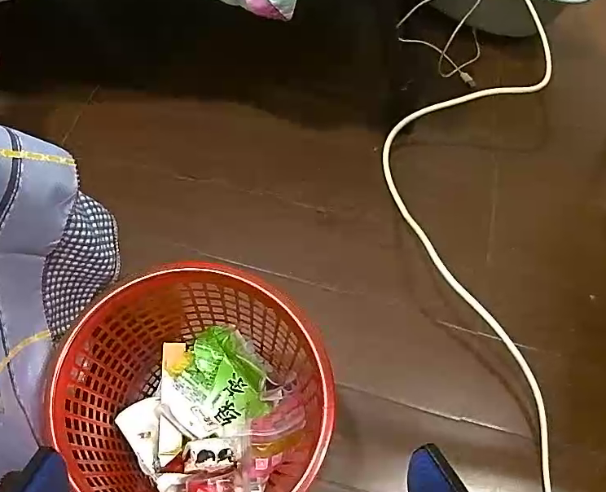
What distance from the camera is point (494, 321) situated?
0.54 m

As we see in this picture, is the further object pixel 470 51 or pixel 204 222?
pixel 470 51

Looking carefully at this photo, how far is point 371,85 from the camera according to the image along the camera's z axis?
0.71 m

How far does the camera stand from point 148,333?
421mm

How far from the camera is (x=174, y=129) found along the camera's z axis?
658 mm

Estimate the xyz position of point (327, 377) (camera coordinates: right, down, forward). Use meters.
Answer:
(0.017, 0.088, 0.329)

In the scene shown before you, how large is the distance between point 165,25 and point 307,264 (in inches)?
19.18

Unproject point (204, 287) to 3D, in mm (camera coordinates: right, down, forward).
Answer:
(-76, 32, 386)

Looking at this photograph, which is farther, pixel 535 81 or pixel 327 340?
pixel 535 81

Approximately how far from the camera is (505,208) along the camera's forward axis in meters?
0.62

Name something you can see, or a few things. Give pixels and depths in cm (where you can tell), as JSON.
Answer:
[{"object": "white cable", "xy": [462, 290]}, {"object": "green packet", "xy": [226, 388], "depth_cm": 41.3}, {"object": "red mesh basket", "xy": [92, 383]}]

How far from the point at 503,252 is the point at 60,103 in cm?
65.7

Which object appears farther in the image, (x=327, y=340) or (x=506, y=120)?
(x=506, y=120)

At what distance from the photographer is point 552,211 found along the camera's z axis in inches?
24.44

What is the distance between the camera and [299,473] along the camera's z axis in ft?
1.05

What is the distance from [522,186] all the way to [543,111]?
171 millimetres

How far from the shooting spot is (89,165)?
63.1 cm

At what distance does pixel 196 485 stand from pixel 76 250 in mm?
218
